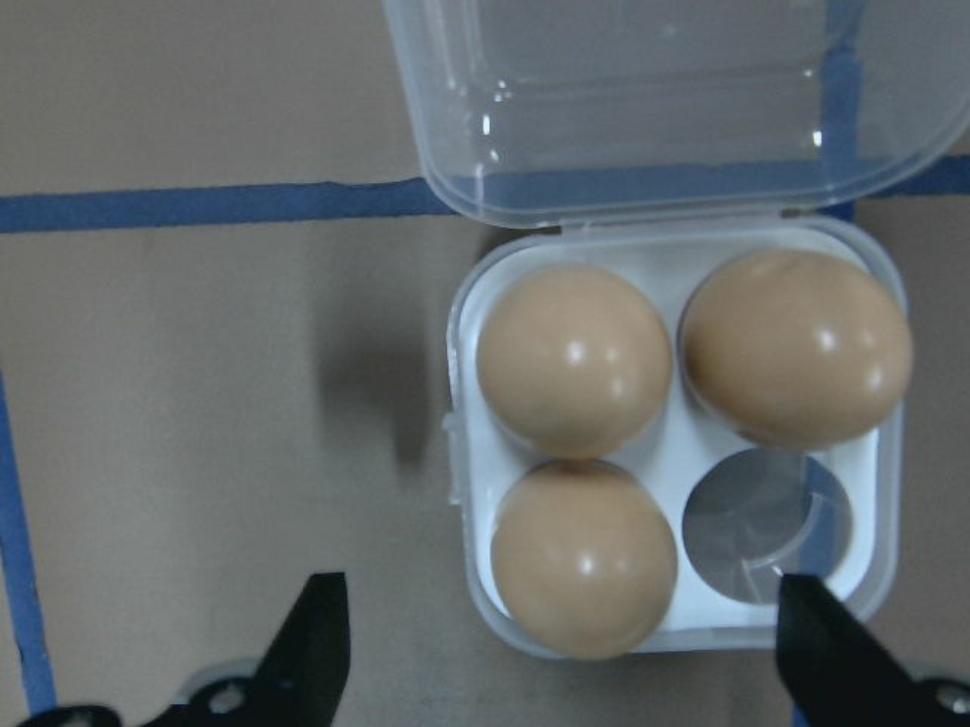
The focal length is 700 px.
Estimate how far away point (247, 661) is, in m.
0.219
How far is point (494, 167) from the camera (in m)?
0.189
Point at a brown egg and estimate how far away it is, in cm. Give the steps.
Location: (584, 552)
Endpoints: (491, 560), (676, 560)
Span in pixels = 676 - 491 = 185 px
True span: about 4.1 cm
Distance = focal length * true span / span in pixels = 700 * 4.1 / 185 = 15.5 cm
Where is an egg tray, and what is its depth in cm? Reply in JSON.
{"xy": [664, 258], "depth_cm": 16.0}
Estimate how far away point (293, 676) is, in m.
0.107
